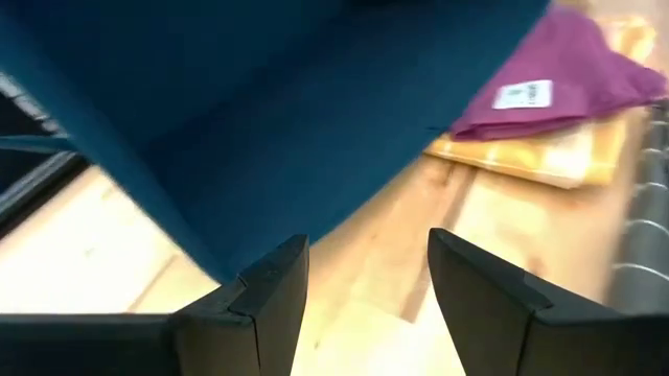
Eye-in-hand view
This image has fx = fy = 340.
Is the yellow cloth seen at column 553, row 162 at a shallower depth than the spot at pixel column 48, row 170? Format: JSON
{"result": true}
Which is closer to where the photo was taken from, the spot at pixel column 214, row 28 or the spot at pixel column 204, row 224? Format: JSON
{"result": "spot at pixel column 204, row 224"}
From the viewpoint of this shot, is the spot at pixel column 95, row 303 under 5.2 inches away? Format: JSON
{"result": false}
